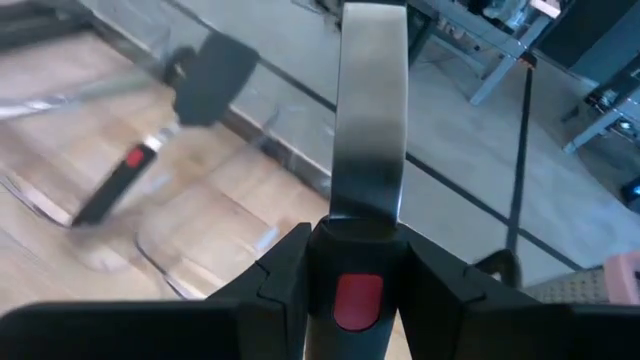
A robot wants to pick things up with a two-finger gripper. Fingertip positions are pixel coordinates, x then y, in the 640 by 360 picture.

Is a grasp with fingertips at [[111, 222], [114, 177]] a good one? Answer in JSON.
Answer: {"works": false, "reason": "slips"}

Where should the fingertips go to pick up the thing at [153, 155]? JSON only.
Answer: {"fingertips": [[101, 167], [154, 198]]}

